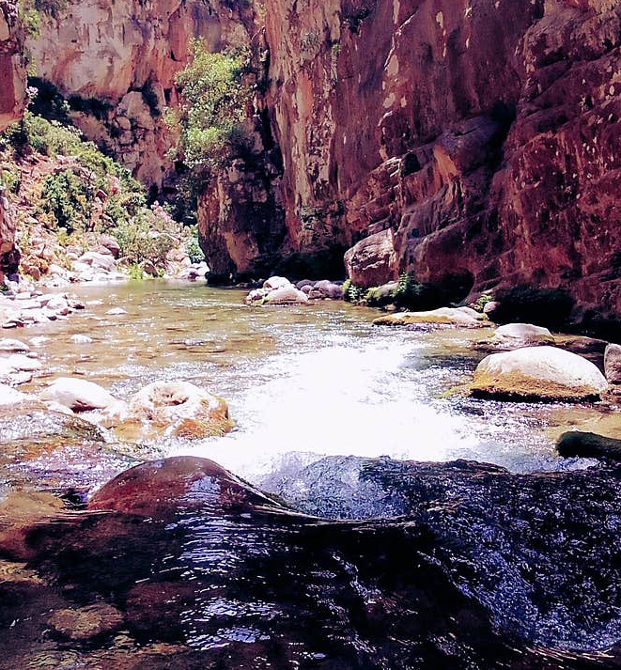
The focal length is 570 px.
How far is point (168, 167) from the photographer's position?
5651 cm

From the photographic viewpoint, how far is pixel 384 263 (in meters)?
19.8

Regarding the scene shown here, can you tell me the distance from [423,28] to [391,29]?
2.68 meters

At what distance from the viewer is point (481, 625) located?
2.33 meters

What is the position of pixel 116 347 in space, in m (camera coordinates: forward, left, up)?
(11.06, 3.83, -0.23)

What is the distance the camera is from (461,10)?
1766 cm

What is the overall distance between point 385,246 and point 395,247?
81 cm

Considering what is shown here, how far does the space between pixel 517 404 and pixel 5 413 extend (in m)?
5.85

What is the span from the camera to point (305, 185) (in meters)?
27.5

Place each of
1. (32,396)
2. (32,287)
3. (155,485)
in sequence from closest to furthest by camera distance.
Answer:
(155,485) → (32,396) → (32,287)

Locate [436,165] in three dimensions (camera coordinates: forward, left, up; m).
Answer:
(18.25, -4.01, 5.43)

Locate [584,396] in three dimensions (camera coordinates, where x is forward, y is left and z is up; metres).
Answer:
(7.14, -3.28, -0.72)

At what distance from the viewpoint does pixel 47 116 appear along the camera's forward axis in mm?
49111

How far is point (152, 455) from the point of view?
5170mm

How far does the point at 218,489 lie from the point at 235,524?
48 centimetres

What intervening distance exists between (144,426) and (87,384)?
133 cm

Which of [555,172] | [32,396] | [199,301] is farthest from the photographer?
[199,301]

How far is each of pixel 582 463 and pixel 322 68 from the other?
80.7 ft

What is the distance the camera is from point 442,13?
1835 centimetres

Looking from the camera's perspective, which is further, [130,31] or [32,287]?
[130,31]

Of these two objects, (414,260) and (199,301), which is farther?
(199,301)

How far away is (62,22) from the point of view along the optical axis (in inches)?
1936

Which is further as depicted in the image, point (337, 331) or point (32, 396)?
point (337, 331)
